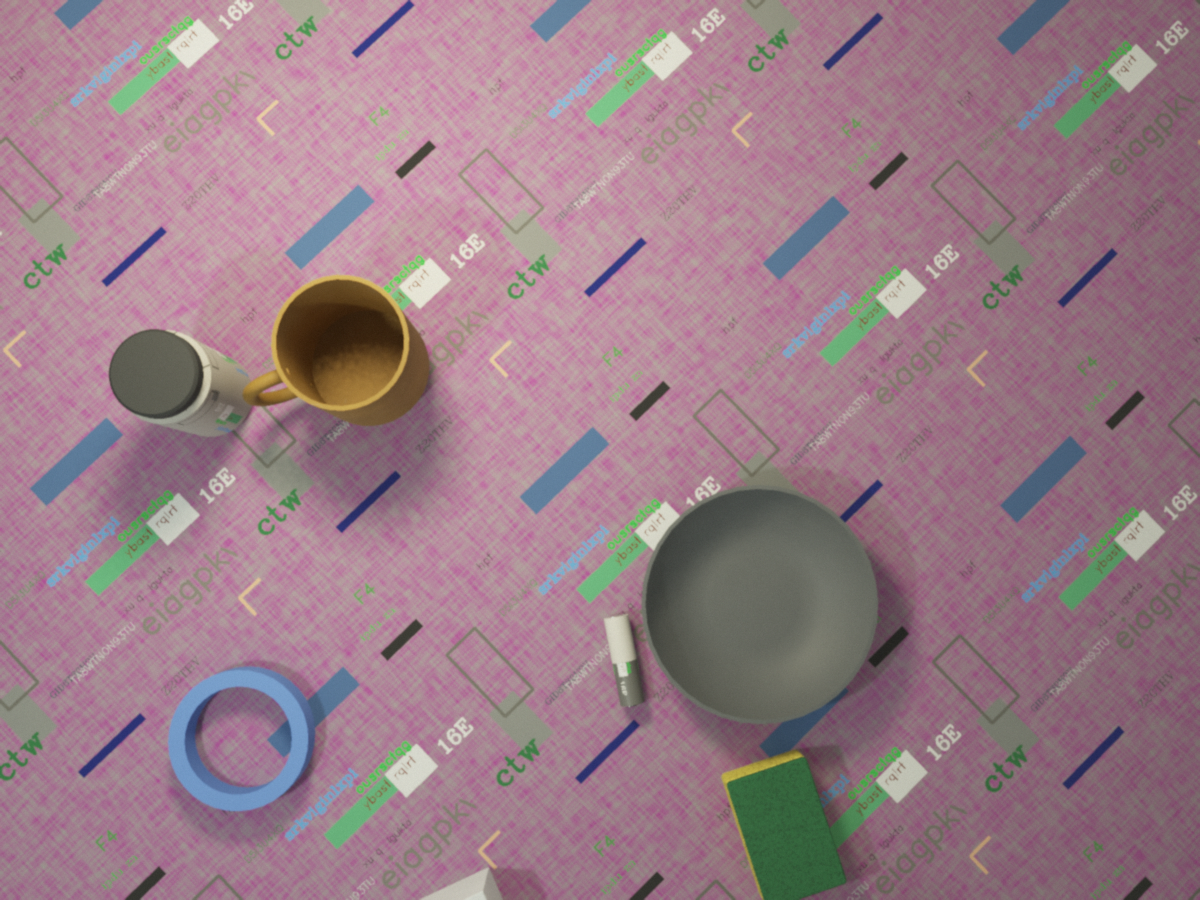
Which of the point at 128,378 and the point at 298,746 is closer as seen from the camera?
the point at 128,378

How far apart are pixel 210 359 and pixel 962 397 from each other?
1.788 feet

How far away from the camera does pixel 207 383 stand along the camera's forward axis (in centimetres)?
77.5

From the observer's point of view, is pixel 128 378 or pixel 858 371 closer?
pixel 128 378

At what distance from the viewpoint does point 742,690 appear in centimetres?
86.2

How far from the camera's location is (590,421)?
890 mm

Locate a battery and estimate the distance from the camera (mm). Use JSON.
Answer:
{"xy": [624, 660], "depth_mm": 860}

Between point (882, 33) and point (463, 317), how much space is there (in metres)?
0.392

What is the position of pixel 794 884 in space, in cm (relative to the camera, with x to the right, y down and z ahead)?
(13.7, 30.6, 83.5)

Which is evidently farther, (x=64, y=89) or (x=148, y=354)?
(x=64, y=89)

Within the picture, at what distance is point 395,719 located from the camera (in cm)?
87.1

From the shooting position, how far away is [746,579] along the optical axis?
880 mm

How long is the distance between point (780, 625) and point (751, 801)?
5.04 inches

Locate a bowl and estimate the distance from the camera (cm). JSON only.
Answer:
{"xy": [759, 604], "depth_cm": 87.9}

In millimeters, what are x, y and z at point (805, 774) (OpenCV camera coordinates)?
(146, 230, 841)

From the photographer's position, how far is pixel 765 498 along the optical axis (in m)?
0.860

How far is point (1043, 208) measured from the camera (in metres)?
0.910

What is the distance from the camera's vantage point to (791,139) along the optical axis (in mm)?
909

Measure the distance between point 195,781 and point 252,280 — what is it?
367 mm
